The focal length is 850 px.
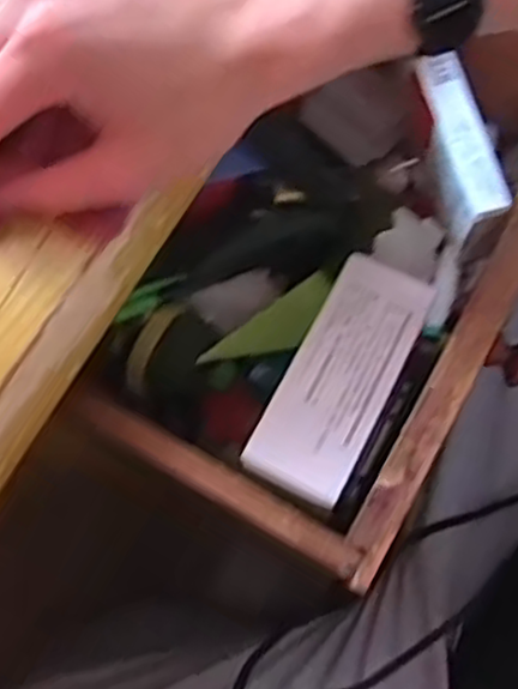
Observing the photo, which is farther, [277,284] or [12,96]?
[277,284]

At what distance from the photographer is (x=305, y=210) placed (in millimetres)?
485

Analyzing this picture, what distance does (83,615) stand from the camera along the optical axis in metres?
0.68

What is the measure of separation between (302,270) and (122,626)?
1.135 feet

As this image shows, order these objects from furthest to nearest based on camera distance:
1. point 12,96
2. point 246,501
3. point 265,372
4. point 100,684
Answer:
point 100,684 → point 265,372 → point 246,501 → point 12,96

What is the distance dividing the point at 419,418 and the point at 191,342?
0.15 m

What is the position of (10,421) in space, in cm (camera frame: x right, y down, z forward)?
(-9.4, 2.9, 33.3)

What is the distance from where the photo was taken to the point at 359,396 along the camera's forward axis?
1.288 ft

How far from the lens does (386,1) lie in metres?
0.29

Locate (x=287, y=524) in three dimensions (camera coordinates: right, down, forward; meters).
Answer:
(0.012, 0.076, 0.367)

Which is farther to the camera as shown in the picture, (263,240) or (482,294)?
(263,240)

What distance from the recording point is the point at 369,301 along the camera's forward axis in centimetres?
40.9

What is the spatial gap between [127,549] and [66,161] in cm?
44.8

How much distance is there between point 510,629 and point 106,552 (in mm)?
333

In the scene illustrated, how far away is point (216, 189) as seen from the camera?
473 millimetres

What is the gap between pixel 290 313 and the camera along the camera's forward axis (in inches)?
18.91

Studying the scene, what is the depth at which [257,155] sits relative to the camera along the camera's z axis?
18.69 inches

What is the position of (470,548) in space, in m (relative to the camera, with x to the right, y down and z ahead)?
(0.128, 0.122, 0.518)

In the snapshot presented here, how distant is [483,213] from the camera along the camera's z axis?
0.41 metres

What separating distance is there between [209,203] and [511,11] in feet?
0.68

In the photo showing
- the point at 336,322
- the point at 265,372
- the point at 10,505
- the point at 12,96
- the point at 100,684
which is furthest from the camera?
the point at 10,505

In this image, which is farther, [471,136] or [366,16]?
[471,136]

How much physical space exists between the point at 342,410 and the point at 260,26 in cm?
17.6
